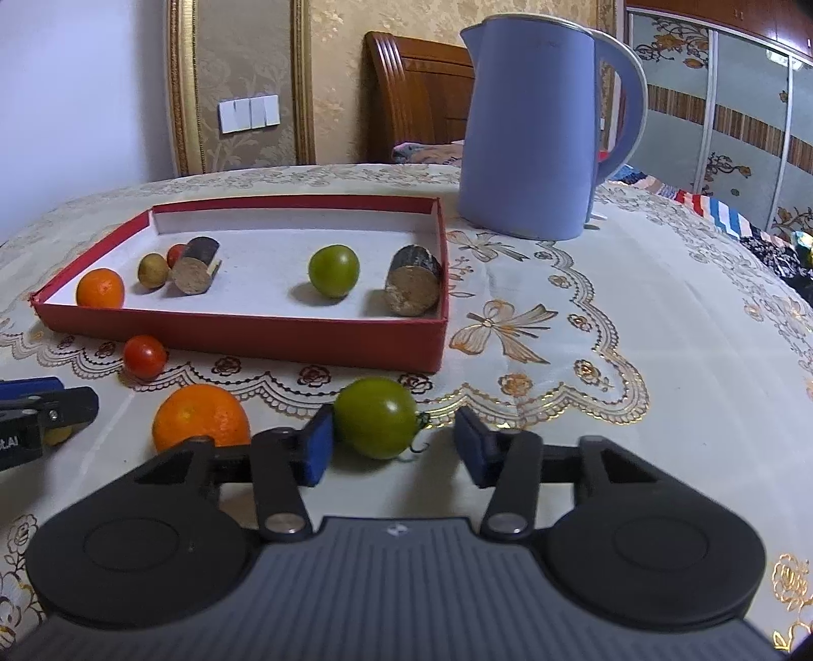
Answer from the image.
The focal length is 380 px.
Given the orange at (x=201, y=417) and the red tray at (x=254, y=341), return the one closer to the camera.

Pretty sure it's the orange.

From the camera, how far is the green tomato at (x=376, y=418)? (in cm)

The green tomato at (x=376, y=418) sits about 12.7 cm away.

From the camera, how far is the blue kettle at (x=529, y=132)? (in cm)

It's 31.5 cm away.

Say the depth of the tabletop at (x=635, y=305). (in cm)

25.8 cm.

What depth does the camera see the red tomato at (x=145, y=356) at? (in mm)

Depth: 180 mm.

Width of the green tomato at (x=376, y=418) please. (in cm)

3.2 cm, roughly.

